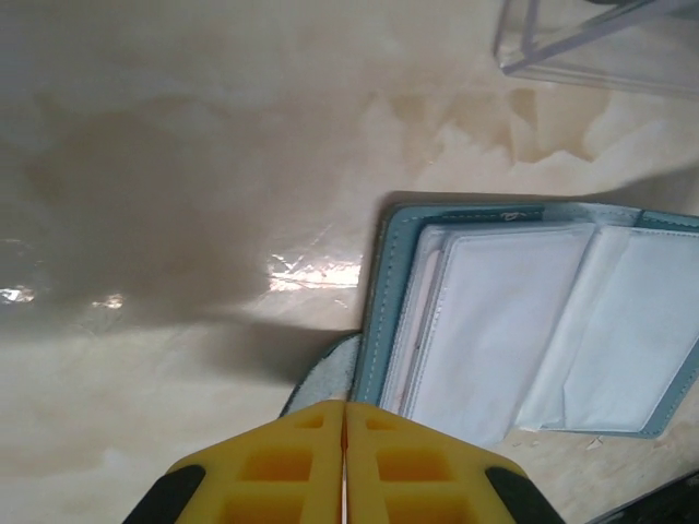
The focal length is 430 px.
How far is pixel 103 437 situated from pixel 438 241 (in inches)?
3.99

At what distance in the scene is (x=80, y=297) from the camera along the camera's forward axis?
0.091 meters

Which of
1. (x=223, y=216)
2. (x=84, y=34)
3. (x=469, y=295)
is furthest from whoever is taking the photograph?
(x=469, y=295)

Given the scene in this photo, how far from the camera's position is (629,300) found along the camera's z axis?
0.158m

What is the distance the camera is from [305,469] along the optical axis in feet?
0.238

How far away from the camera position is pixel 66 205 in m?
0.082

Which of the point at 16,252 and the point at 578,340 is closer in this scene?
the point at 16,252

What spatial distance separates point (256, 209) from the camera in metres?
0.099

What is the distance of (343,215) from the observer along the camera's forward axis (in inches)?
4.29

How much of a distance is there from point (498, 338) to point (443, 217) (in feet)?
0.164

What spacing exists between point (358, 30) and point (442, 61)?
0.076 feet

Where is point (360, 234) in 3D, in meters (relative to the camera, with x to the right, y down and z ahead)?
(0.005, -0.008, 0.114)

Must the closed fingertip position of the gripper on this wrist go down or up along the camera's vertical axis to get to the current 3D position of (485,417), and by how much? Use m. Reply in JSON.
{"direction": "down", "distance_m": 0.023}

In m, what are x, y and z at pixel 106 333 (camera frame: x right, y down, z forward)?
(-0.054, 0.015, 0.097)

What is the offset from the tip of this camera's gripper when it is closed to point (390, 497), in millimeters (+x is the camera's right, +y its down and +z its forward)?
(6, -3, -36)

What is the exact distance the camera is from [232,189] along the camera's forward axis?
94 mm

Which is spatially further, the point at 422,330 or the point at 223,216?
the point at 422,330

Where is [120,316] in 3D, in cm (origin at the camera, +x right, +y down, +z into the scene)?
(-5.0, 1.1, 9.7)

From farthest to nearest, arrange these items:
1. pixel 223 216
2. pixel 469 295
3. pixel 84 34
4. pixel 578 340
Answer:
pixel 578 340
pixel 469 295
pixel 223 216
pixel 84 34

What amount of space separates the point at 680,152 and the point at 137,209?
183 mm

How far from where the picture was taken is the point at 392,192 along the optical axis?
4.41 inches

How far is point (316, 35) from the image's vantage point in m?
0.087

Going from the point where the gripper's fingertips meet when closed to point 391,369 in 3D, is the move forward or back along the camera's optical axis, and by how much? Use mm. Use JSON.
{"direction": "forward", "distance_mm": 39}

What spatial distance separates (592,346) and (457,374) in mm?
66

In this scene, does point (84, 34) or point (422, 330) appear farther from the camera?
point (422, 330)

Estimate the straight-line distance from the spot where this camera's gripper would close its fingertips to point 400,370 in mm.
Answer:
43

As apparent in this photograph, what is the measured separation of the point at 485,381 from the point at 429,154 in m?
0.084
